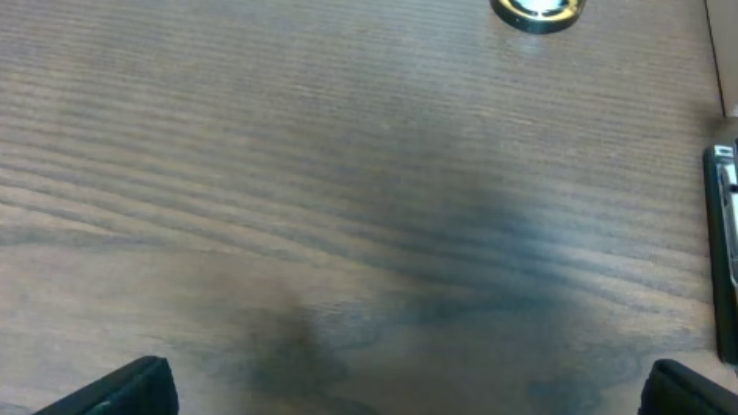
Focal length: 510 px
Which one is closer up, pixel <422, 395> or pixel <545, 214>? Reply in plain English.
Looking at pixel <422, 395> and pixel <545, 214>, the camera sits closer to pixel <422, 395>.
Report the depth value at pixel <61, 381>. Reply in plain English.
The range from the camera to pixel <61, 381> is 0.175 m.
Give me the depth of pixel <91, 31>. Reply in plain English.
From the look of it, pixel <91, 31> is 0.249 m from the camera.
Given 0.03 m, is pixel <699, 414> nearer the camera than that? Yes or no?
No
